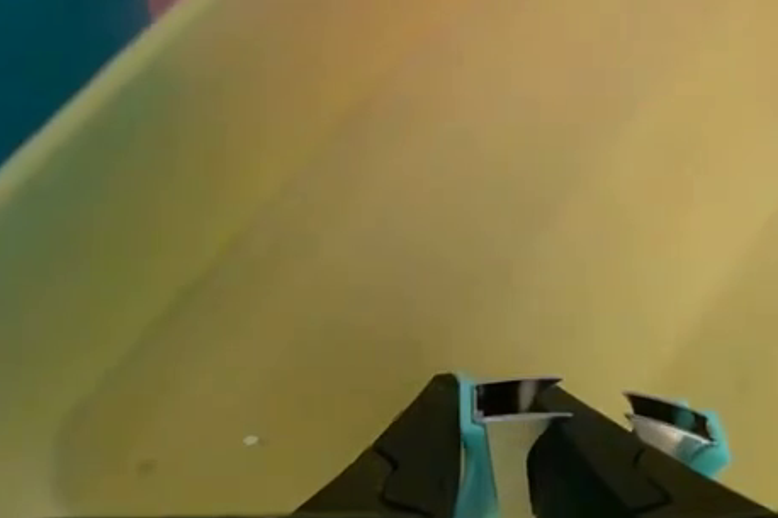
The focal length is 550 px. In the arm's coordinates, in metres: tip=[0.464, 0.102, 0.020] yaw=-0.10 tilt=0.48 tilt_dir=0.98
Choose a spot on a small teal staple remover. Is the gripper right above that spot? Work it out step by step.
Small teal staple remover: at (469, 449)
Spot straight below the gripper: (485, 394)
Offset right in the picture ≈ -0.009 m
Offset up in the picture ≈ -0.007 m
Picture right, in the arm's axes = (cos(yaw), sin(yaw)) = (cos(-0.10), sin(-0.10)) = (0.995, -0.100)
Picture up, in the arm's axes = (-sin(yaw), cos(yaw)) = (0.100, 0.995)
Move = offset right × picture right + offset up × picture up = -0.009 × (0.995, -0.100) + (-0.007) × (0.100, 0.995) = (-0.010, -0.006) m
New position = tip + move = (0.464, 0.102) + (-0.010, -0.006) = (0.454, 0.096) m
Distance to move = √((-0.010)² + (-0.006)²) = 0.012 m
Lined up (within 0.02 m)? 0.012 < 0.02, so yes
